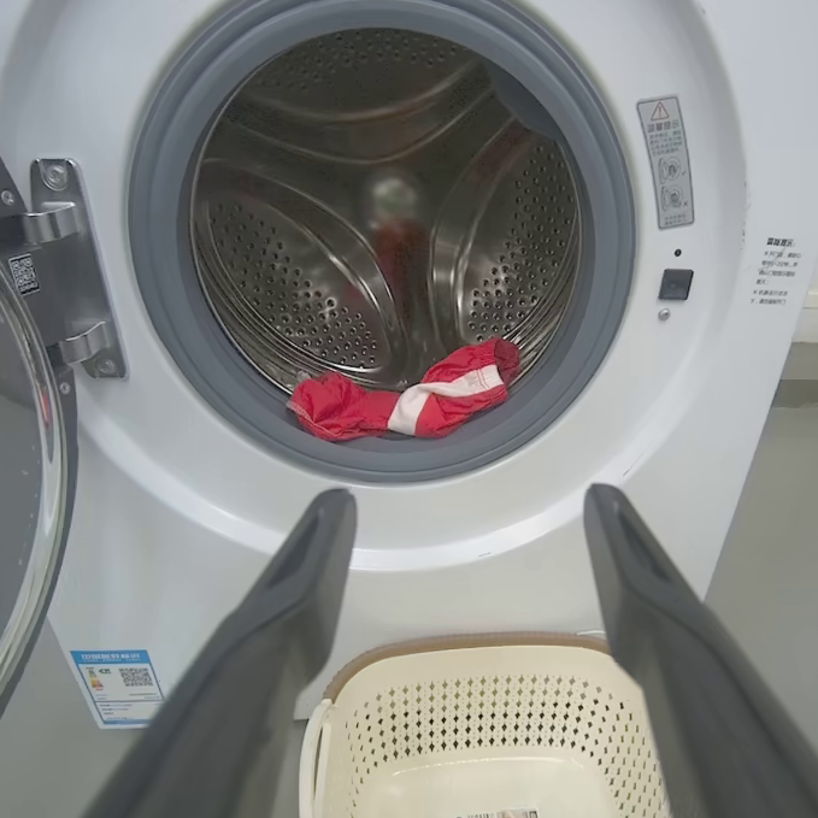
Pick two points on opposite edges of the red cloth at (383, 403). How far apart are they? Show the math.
True size ≈ 18.5 cm
Opposite edges: (300, 421), (515, 377)
Size in the image = √((515 − 300)² + (421 − 377)²) = 219 px
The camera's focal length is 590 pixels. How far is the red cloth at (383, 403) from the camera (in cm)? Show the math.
Distance = focal length × true size ÷ size in the image = 590 × 18.5 ÷ 219 = 49.8 cm
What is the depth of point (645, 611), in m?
0.077
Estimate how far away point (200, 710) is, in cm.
6.4
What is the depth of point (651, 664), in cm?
7.5
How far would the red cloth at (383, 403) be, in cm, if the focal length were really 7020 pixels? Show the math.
Distance = focal length × true size ÷ size in the image = 7020 × 18.5 ÷ 219 = 593.0 cm
